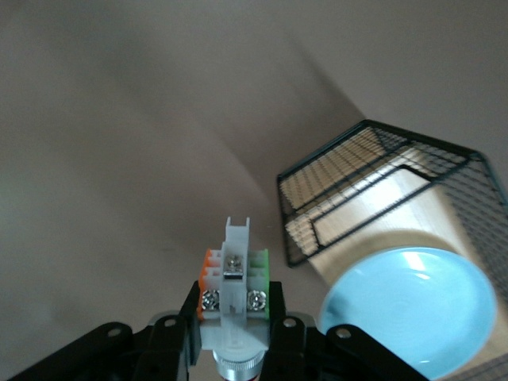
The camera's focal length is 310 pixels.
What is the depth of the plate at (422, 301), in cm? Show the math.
Physical size ≈ 17.7 cm
Edges: (344, 274), (489, 336)
Apparent size = sqrt((489 - 344)^2 + (336 - 274)^2) = 158 px
Distance from the camera = focal length * physical size / apparent size = 310 * 17.7 / 158 = 34.7 cm
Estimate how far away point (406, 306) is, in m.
0.35
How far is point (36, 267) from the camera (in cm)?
54.3
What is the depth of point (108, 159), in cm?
47.4
